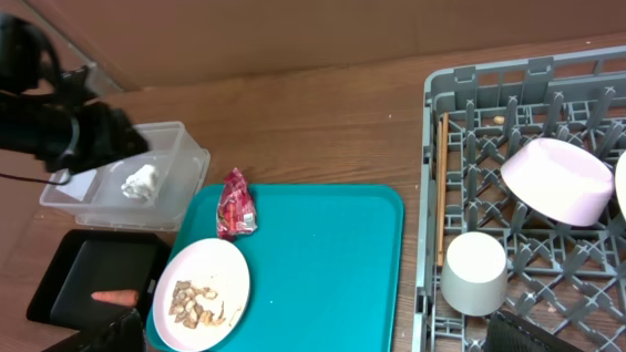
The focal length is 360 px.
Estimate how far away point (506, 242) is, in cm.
47.0
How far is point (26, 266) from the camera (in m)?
0.812
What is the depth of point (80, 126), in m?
0.399
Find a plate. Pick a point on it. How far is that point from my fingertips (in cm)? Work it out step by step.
Where the fingertips would meet: pixel (312, 329), depth: about 9.5 cm
Plate: pixel (209, 265), depth: about 62.1 cm
Ahead = object depth - fingertip depth = 62.1 - 9.5 = 52.6 cm
Right of the fingertips: about -17.9 cm
Down from the fingertips: about 8.2 cm
Total distance = sqrt(ahead^2 + right^2 + down^2) = sqrt(52.6^2 + (-17.9)^2 + 8.2^2) = 56.2 cm
